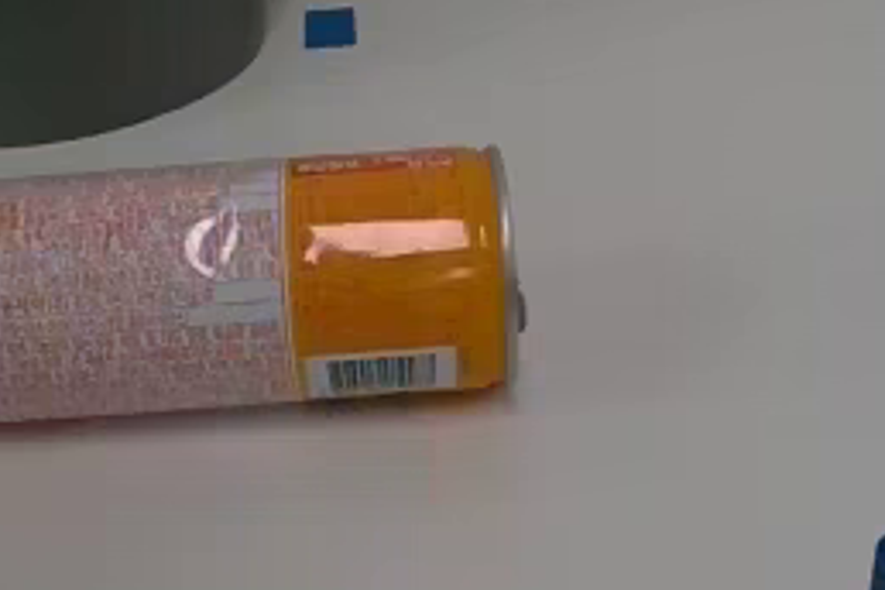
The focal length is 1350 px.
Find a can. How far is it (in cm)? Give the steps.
Location: (142, 289)
Opposite edges: (182, 165), (200, 405)
Apparent size = sqrt((200 - 182)**2 + (405 - 165)**2) = 241 px
Actual size ~ 5.0 cm
Depth = focal length * actual size / apparent size = 1350 * 5.0 / 241 = 28.0 cm
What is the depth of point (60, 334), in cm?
27.1
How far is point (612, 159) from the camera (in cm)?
39.4
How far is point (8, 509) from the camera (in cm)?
27.4
